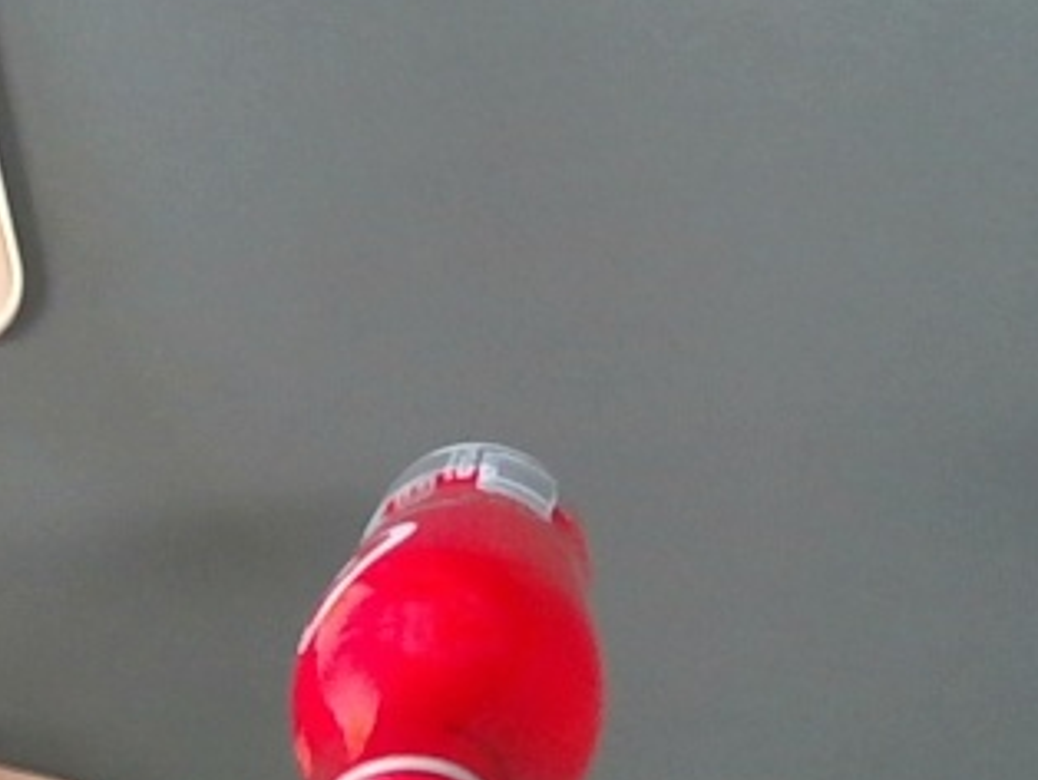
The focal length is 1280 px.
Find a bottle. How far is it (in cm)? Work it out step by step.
Pixel: (444, 656)
Endpoints: (295, 743), (586, 760)
Apparent size = sqrt((586 - 295)^2 + (760 - 743)^2) = 291 px
Real size: about 4.4 cm
Distance = focal length * real size / apparent size = 1280 * 4.4 / 291 = 19.4 cm
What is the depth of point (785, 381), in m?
0.61
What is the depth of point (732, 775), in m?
0.67
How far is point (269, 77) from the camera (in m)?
0.57
